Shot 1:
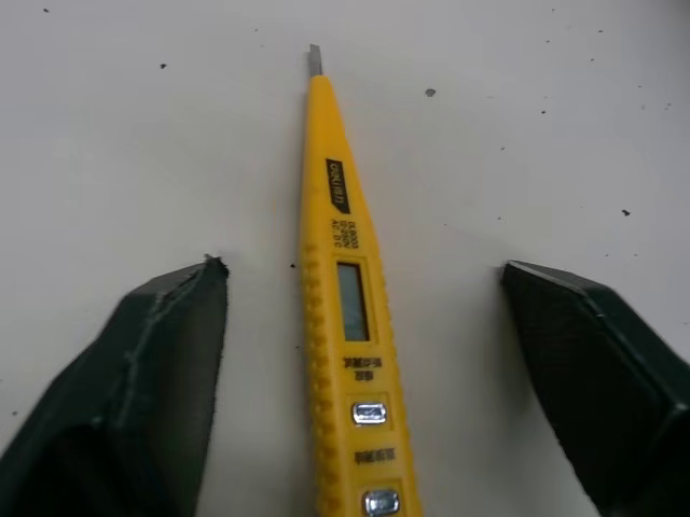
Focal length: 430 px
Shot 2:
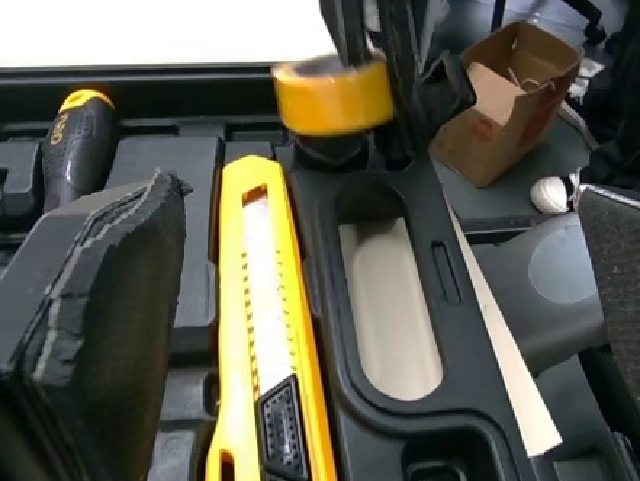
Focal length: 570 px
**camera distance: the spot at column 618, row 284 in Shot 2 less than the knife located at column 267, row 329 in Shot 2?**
Yep

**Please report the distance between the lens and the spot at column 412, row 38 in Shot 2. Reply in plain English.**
20.9 centimeters from the camera.

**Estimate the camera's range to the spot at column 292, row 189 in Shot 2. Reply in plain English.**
I'd estimate 23.9 centimeters.

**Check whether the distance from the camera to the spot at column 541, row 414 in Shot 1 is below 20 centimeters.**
Yep

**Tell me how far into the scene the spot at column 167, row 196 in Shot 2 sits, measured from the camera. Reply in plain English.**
It's about 8.8 centimeters away.

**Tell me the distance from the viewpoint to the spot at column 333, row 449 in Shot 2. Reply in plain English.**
17.5 centimeters, roughly.

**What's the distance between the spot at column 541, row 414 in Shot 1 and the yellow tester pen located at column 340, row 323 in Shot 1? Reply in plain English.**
Somewhere around 4.8 centimeters.

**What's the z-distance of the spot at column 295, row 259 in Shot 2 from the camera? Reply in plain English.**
21.2 centimeters from the camera.

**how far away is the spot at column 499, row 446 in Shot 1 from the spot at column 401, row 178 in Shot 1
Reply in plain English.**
Around 6.7 centimeters.

